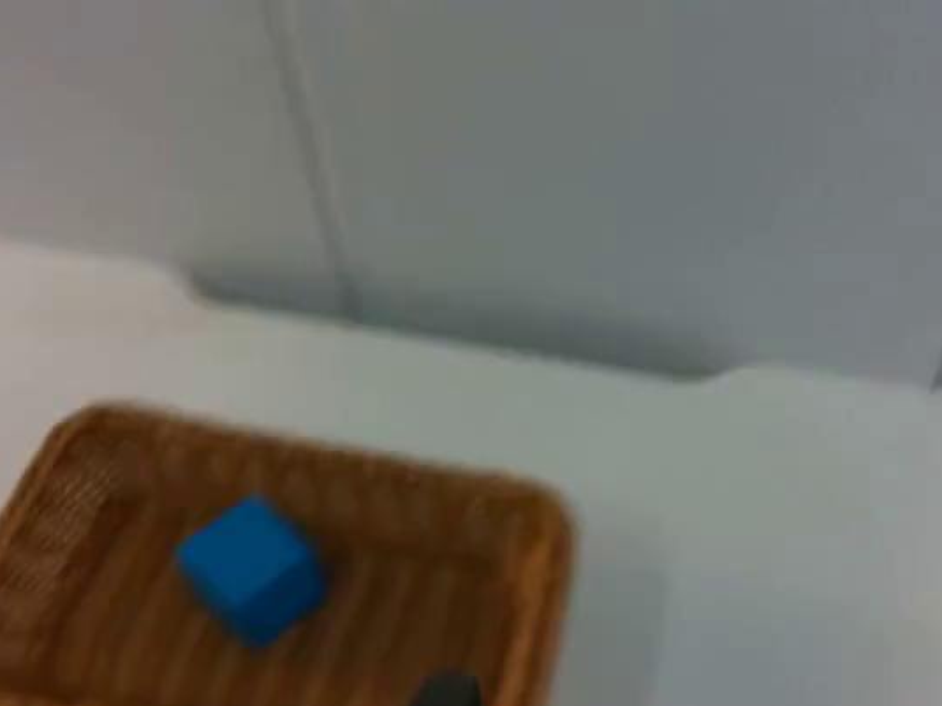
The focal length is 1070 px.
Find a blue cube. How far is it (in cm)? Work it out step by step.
Position in the image: (250, 567)
Edge pixels: (217, 518), (293, 624)
Apparent size = √((293 − 217)² + (624 − 518)²) = 130 px
Actual size ≈ 6.9 cm
Depth = focal length × actual size ÷ apparent size = 1070 × 6.9 ÷ 130 = 56.8 cm
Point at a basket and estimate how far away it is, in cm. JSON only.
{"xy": [541, 581], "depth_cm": 53.8}
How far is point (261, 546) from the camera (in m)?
0.55
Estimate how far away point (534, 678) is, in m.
0.51
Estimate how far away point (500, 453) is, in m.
0.68
